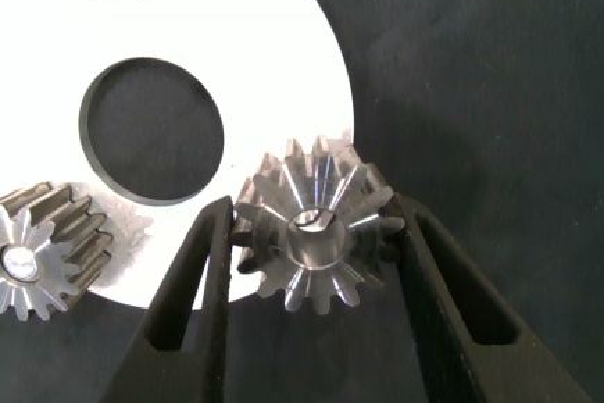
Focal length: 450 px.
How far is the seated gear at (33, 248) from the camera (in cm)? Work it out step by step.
Actual size ≈ 4.1 cm
Edge pixels: (10, 195), (61, 311)
Size in pixels = √((61 − 10)² + (311 − 195)²) = 127 px
Depth = focal length × actual size / size in pixels = 450 × 4.1 / 127 = 14.5 cm
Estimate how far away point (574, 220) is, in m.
0.163
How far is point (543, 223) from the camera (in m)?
0.164
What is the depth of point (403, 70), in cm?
14.8
